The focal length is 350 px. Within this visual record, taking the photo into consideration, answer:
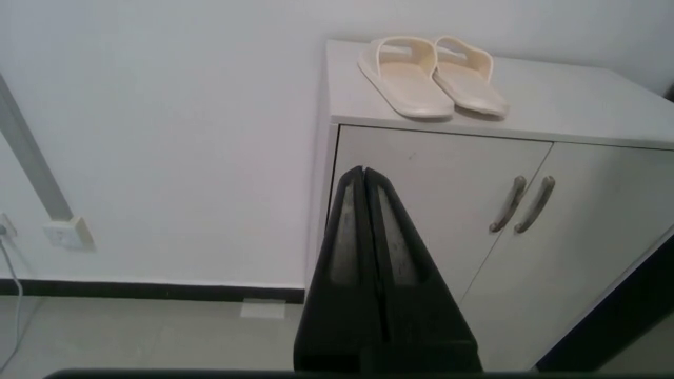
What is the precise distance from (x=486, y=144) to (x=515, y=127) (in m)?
0.04

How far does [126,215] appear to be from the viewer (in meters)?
0.84

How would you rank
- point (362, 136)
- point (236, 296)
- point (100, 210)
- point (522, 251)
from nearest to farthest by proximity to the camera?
point (362, 136) < point (522, 251) < point (100, 210) < point (236, 296)

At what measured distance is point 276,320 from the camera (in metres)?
1.04

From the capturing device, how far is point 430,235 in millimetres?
521

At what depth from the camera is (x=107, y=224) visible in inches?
33.61

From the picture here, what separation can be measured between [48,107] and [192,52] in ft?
1.03

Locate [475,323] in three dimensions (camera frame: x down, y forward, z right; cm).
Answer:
(27.1, 70.0, 28.7)

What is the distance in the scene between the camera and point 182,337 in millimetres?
975

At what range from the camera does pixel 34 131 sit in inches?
27.48

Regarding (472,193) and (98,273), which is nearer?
(472,193)

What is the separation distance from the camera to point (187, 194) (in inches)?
32.01

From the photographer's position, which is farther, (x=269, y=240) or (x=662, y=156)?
(x=269, y=240)

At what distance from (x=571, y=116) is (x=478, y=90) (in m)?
0.14

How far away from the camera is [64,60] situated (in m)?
0.62

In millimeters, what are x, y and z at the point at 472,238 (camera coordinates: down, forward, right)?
(73, 533, 213)

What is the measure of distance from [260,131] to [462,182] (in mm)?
436

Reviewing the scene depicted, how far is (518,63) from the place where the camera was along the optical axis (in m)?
0.66

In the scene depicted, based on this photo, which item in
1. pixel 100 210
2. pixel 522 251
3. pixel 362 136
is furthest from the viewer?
pixel 100 210

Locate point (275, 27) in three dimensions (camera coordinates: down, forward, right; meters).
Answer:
(-0.293, 0.619, -0.107)

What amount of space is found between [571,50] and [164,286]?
1163 mm

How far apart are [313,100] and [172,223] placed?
483 millimetres
